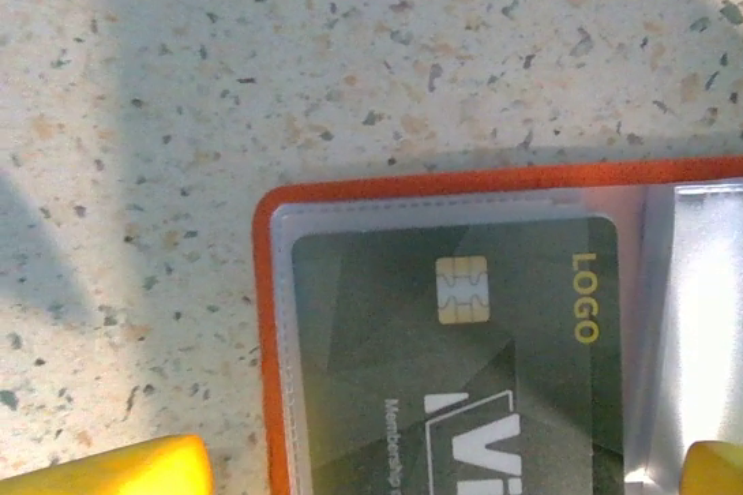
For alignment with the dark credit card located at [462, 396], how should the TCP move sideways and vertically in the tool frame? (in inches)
0.1 inches right, 0.5 inches up
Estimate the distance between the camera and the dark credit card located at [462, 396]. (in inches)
3.6 inches
